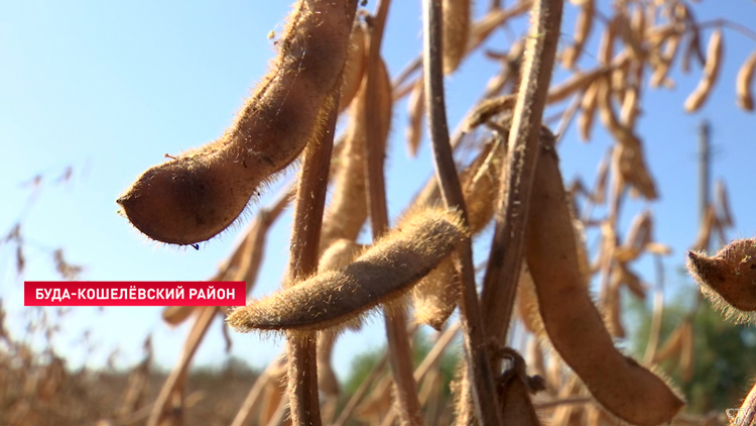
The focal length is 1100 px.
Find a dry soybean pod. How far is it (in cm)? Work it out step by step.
Location: (359, 279)
Edge pixels: (242, 331), (462, 226)
Apparent size = √((462 - 242)² + (331 - 226)²) = 244 px
Actual size ≈ 4.3 cm
Distance from the camera = focal length · actual size / apparent size = 1100 · 4.3 / 244 = 19.4 cm
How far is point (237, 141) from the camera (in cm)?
19.6
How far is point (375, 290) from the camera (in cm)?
19.2
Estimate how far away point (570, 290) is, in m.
0.226
